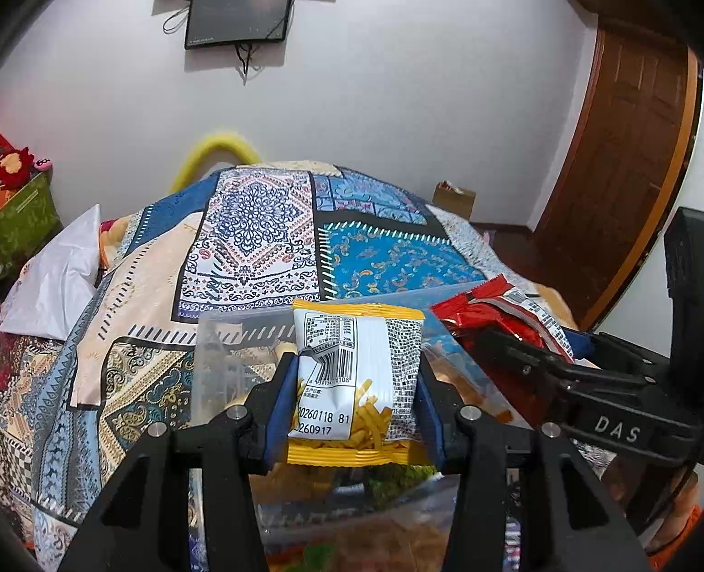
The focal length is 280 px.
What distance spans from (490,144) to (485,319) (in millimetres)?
1603

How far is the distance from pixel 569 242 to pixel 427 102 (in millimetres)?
1364

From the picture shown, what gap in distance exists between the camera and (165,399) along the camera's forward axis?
205 millimetres

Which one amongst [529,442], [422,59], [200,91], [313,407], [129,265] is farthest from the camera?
[422,59]

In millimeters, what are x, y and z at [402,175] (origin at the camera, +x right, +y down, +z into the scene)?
(262, -571, 1358)

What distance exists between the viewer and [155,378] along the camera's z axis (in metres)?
0.217

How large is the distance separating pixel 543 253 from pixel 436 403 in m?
2.219

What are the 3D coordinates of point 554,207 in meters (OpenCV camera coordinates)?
(1.474, -0.579, 1.595)

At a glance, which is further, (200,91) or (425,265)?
(200,91)

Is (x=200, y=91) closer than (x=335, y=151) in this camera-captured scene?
Yes

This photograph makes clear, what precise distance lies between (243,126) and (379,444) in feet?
4.060

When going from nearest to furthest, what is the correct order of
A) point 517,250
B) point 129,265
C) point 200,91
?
point 129,265
point 200,91
point 517,250

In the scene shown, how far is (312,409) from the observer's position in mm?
92

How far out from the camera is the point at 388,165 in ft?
4.268

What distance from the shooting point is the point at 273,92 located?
91.4 cm

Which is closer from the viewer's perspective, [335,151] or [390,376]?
[390,376]

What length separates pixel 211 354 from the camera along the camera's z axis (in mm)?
168

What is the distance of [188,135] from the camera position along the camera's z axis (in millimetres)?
913

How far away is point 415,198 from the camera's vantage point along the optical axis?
0.544 m

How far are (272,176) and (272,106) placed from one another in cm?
79.8

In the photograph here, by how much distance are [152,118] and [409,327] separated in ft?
4.295

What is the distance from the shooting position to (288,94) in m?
0.939

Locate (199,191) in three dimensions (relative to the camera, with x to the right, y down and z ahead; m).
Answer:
(-0.269, -0.166, 0.423)
